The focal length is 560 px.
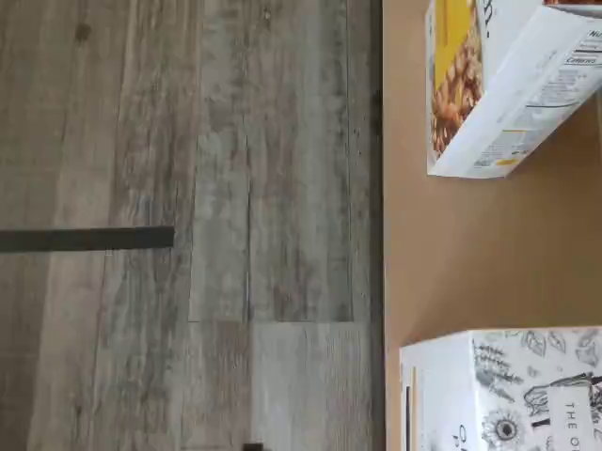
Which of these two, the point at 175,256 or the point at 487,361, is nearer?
the point at 487,361

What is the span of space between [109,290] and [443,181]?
0.279 m

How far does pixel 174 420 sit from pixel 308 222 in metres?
0.191

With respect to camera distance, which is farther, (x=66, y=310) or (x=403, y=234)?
(x=66, y=310)

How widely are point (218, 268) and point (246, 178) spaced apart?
81 mm

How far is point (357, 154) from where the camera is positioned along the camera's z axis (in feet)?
1.623

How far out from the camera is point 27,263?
46.9cm

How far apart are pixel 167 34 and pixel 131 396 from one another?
1.039ft

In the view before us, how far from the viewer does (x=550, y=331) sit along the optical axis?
0.201 metres

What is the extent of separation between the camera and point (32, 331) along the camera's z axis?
0.460m

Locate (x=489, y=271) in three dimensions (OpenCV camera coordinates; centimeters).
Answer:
(12.8, 2.5, 40.3)

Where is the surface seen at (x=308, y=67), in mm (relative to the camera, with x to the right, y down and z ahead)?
(-1, -152, 513)

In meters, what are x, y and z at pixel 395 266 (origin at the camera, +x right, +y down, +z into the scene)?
(0.063, 0.022, 0.414)

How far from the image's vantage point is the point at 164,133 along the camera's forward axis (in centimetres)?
49.4

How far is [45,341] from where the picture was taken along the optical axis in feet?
1.503

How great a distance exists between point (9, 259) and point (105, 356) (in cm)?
11.4

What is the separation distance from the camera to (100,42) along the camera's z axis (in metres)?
0.513

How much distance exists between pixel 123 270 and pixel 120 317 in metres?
0.038

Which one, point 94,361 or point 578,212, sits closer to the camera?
point 578,212

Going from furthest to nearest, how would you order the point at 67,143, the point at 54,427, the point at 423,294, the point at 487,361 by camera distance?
the point at 67,143
the point at 54,427
the point at 423,294
the point at 487,361

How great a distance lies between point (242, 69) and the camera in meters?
0.511

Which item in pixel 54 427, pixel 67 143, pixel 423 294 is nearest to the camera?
pixel 423 294

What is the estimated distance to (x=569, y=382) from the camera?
0.647 ft
